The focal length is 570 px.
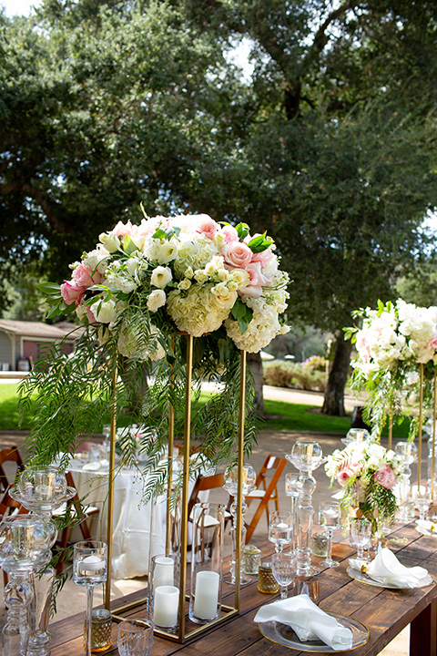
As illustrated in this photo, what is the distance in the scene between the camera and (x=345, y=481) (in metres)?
2.77

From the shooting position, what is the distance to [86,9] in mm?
12594

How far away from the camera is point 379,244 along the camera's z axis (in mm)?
10406

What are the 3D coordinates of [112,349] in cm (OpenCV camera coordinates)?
(-29, 6, 158)

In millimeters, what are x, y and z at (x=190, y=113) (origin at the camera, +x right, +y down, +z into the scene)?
(-536, -4141, 11055)

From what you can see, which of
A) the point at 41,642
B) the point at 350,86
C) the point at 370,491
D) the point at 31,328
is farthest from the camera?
the point at 31,328

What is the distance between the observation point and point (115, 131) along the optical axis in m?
10.8

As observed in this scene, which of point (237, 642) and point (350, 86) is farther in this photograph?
point (350, 86)

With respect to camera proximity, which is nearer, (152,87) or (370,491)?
(370,491)

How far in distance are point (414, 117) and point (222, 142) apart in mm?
4167

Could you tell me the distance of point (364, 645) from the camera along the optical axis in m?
1.76

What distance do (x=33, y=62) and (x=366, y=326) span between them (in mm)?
9421

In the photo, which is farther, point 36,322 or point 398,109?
point 36,322

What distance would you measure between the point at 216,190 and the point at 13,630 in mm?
9039

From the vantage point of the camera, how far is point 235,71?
12.6m

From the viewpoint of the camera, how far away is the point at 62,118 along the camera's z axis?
1044cm

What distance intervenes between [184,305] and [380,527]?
1.75m

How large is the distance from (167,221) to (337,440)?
486 inches

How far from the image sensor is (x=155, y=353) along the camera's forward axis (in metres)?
1.57

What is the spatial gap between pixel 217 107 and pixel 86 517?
11.6 m

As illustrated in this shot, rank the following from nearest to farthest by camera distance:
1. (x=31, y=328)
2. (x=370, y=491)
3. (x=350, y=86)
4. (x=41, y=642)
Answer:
(x=41, y=642) → (x=370, y=491) → (x=350, y=86) → (x=31, y=328)

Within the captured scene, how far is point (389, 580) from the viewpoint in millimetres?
2326

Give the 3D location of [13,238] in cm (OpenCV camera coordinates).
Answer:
(-456, -199, 1271)
